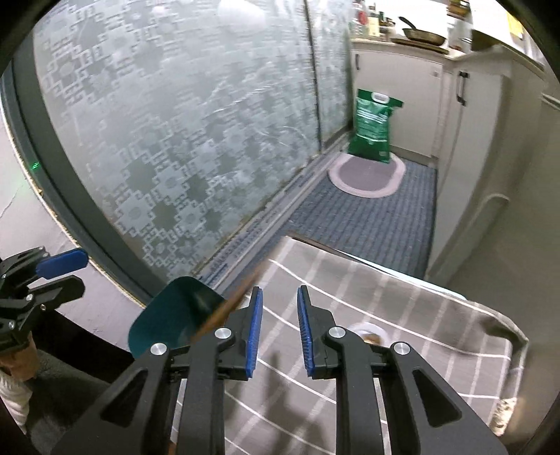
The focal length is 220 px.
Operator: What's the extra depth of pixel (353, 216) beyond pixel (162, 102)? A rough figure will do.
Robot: 21 inches
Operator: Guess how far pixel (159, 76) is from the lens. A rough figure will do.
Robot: 12 inches
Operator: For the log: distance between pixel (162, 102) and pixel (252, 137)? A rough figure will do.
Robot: 12 inches
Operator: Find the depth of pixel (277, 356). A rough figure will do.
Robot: 6 inches
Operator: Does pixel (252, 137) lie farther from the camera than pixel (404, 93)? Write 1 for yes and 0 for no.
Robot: 0
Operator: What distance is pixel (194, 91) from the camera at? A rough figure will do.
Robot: 15 inches
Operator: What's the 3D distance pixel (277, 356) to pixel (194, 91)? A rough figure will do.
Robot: 20 inches
